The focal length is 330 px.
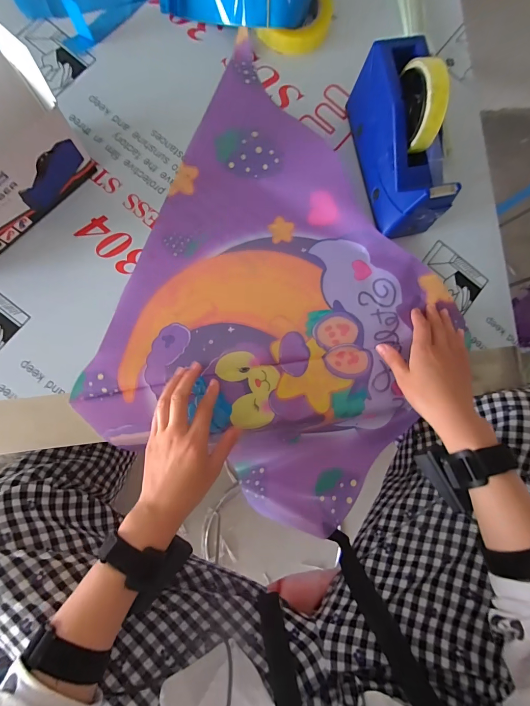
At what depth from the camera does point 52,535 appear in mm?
347

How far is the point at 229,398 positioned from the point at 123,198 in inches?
11.64

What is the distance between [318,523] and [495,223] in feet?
1.646

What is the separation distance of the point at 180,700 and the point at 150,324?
0.384m

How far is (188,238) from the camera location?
0.429 metres

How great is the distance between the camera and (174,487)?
33.1 centimetres

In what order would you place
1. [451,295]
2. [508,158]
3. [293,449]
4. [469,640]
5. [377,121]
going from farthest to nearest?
[508,158] > [293,449] > [451,295] > [377,121] > [469,640]

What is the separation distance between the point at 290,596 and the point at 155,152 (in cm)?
61.4

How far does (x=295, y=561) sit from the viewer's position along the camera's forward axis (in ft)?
2.747

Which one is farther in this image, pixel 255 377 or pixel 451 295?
pixel 451 295

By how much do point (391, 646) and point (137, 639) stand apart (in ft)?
0.839

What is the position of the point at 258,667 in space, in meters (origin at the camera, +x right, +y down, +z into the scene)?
(-0.007, 0.317, 0.328)

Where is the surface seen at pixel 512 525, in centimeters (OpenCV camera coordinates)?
(22.0, 15.3, 28.9)

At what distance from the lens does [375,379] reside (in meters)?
0.432

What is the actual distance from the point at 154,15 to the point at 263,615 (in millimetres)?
778

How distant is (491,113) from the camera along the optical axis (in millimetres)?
1128

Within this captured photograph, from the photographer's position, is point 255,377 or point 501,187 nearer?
point 255,377

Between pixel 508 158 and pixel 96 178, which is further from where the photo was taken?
pixel 508 158

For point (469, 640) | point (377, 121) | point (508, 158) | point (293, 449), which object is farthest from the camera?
point (508, 158)

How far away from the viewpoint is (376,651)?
0.333 m

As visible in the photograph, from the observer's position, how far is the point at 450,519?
38.2 cm

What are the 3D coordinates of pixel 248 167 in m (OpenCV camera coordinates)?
(-0.022, -0.252, 0.443)

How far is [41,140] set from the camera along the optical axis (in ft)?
1.114
